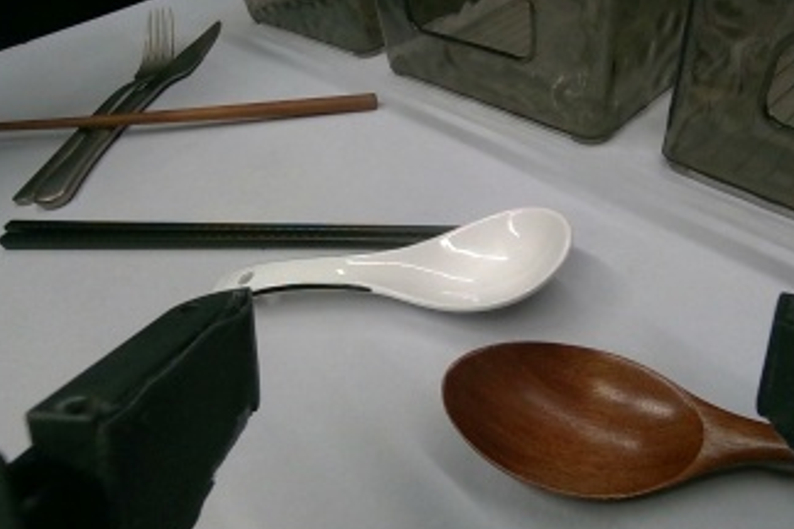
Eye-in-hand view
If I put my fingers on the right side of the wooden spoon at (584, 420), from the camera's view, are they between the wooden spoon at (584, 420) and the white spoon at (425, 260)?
No
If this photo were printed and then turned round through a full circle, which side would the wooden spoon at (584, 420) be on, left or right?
Right
